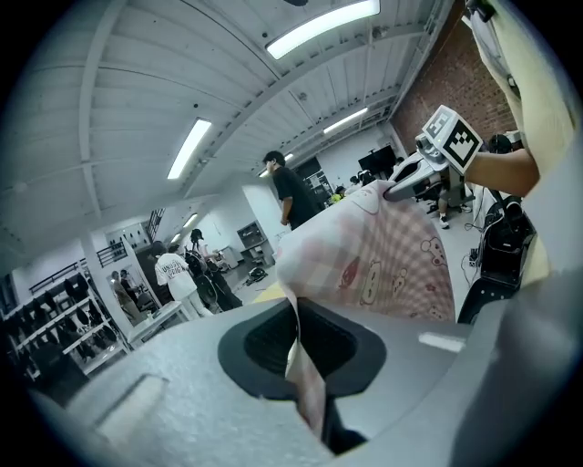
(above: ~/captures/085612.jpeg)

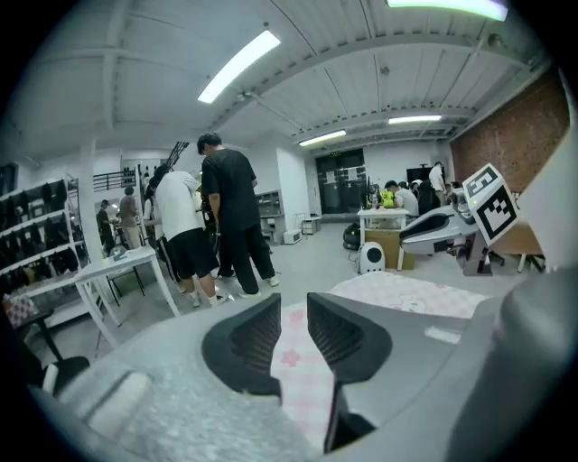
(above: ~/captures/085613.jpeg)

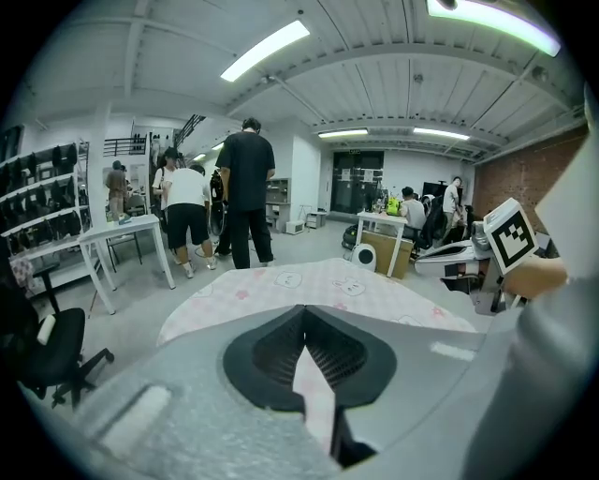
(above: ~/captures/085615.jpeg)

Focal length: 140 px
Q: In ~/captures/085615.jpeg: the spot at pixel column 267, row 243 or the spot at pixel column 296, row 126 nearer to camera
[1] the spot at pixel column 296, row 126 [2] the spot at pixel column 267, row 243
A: 2
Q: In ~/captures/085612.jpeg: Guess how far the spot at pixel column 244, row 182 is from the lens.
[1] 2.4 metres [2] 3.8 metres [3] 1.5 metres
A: 2
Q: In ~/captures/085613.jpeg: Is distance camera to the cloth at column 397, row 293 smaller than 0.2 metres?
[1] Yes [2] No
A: 2
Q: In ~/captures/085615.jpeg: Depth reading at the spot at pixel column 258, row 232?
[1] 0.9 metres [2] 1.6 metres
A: 2
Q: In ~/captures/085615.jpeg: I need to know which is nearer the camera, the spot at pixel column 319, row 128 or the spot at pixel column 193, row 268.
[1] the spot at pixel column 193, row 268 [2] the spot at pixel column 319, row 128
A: 1
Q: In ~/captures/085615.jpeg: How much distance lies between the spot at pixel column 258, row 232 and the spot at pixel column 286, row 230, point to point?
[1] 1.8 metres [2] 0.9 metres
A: 1
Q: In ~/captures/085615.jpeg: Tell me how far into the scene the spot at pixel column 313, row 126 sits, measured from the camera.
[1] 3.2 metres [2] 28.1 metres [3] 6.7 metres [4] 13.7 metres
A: 1
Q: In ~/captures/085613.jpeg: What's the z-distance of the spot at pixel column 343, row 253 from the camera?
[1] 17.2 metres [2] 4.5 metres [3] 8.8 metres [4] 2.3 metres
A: 4
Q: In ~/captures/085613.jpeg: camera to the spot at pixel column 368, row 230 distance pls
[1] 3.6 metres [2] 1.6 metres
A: 2
